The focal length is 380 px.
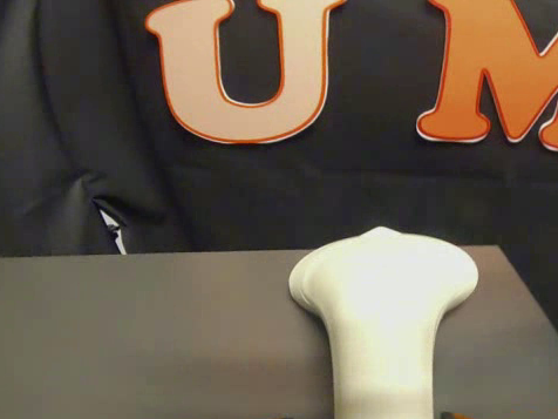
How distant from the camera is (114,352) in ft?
0.707

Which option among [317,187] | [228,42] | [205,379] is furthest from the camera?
[317,187]

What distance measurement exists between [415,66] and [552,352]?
1.712ft

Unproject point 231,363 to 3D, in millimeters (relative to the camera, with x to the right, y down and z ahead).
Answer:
(-30, 95, 197)

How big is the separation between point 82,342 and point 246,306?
0.404 feet

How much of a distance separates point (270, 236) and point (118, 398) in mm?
612

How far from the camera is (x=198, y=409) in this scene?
0.168 m

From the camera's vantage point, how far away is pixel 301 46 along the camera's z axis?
0.573 metres

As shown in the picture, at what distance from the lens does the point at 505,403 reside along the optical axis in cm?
13.7

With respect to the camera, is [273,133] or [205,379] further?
[273,133]

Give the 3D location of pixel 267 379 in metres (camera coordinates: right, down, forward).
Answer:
(-0.010, 0.100, 0.183)

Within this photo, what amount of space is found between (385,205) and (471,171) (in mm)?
170

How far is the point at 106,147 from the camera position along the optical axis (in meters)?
0.763

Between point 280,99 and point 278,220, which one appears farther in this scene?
point 278,220

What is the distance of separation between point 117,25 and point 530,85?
29.74 inches

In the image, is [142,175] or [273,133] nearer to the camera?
[273,133]

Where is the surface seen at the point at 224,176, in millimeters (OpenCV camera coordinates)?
(-107, -74, 741)

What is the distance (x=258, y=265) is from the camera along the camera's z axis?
0.293 m

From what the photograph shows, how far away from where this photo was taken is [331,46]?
56.0cm

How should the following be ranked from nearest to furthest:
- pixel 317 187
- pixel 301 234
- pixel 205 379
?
pixel 205 379, pixel 317 187, pixel 301 234

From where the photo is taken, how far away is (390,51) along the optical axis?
0.540 meters

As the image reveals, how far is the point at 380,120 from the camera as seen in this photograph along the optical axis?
597 mm

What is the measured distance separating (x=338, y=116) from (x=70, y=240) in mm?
616
